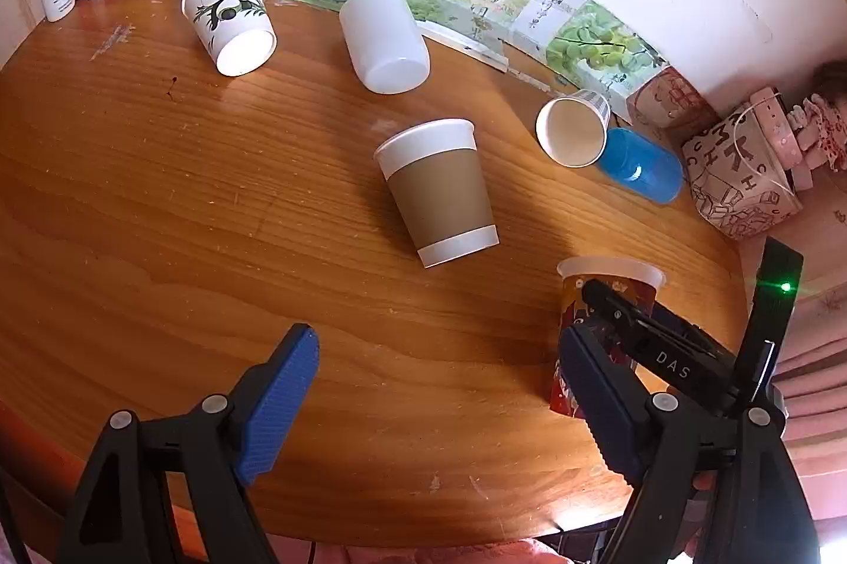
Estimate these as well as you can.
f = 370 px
Prompt: With x counting up from the image's left edge, would assigning the white cup located at (222, 3)'s x to the brown-sleeved paper cup located at (429, 166) by mistake give an x that is too large or too small?
Response: too small

Prompt: Would a gripper moving from the white cup located at (222, 3) to the brown-sleeved paper cup located at (429, 166) need to go leftward in the frame?
Response: no

